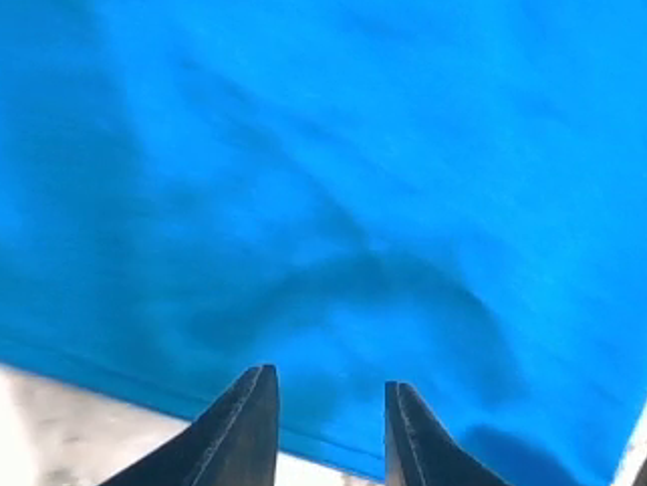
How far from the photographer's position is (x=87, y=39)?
155 millimetres

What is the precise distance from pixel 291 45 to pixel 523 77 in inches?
2.36

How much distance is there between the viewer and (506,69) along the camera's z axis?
191 millimetres

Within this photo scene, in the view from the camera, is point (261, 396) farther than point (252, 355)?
No

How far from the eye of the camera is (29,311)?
0.539 ft

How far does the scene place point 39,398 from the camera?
17.2cm

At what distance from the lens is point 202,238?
17.2cm

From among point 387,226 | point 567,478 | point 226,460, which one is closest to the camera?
point 226,460

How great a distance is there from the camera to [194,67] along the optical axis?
163mm

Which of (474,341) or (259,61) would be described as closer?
(259,61)

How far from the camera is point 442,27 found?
0.18 meters

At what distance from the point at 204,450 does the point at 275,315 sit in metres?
0.08

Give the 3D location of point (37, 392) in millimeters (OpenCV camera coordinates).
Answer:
(-62, 32, 172)

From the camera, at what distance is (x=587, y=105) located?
0.20 m

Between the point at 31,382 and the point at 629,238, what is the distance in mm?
159

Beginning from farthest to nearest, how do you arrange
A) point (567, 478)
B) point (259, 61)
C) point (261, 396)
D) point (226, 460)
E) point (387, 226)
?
point (567, 478)
point (387, 226)
point (259, 61)
point (261, 396)
point (226, 460)

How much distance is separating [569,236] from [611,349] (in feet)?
0.13

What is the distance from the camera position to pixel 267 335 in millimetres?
184

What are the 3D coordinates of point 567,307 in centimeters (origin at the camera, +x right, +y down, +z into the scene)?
(6.7, 1.8, 21.4)

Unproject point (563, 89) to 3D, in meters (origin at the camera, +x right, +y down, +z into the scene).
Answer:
(0.060, -0.038, 0.198)

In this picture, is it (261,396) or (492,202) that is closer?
(261,396)

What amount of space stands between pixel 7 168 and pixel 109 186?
0.063 ft

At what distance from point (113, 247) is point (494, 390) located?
0.11 metres
